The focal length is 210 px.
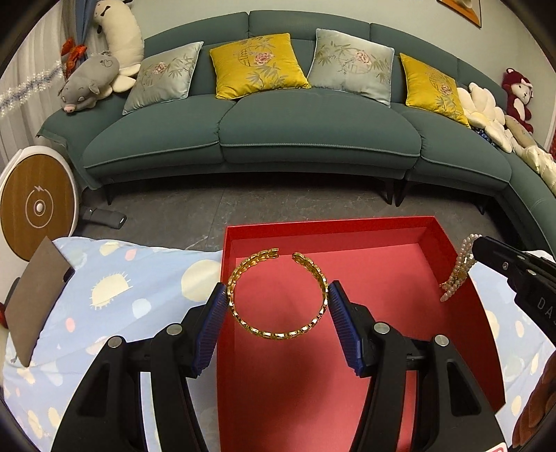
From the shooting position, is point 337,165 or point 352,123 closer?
point 352,123

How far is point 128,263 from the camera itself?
22.3 centimetres

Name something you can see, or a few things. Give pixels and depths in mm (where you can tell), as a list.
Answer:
- green sofa (278,132): 604 mm
- gold open bangle (275,334)
- pearl bracelet (459,275)
- round wood-faced appliance (35,209)
- blue cloth (104,299): 184 mm
- brown card (31,303)

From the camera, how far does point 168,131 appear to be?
61.3 centimetres

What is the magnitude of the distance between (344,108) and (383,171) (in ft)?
0.90

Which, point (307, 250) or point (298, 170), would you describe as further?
point (298, 170)

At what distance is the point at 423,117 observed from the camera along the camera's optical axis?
2.212 feet

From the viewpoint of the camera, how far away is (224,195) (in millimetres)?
924

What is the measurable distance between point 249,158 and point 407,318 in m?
0.63

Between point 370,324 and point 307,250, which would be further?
point 307,250

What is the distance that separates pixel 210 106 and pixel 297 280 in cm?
77.2

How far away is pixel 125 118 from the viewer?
2.324 feet

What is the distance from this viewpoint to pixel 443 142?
586mm

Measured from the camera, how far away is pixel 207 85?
2.785ft

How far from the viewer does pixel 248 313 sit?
0.19 meters

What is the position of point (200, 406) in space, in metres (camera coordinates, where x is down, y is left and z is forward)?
(0.146, 0.066, 0.129)

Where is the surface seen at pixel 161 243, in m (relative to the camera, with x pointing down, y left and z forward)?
(0.040, 0.458, 0.747)

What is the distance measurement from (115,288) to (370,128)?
2.464 feet
